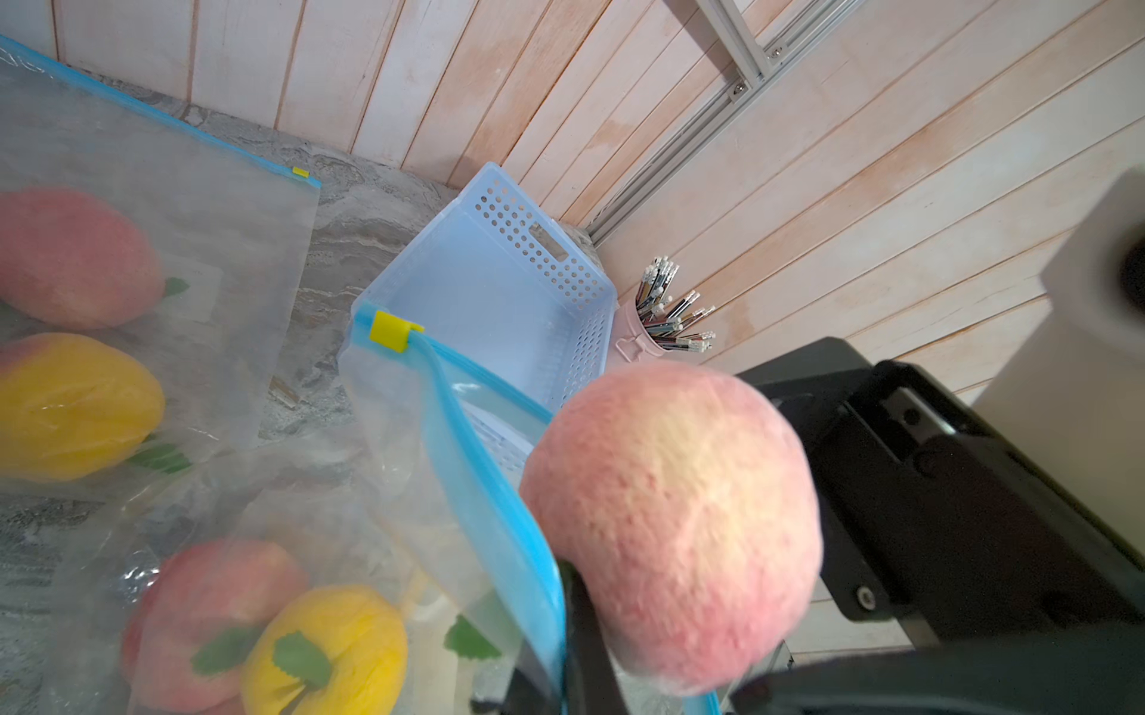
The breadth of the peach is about 56mm.
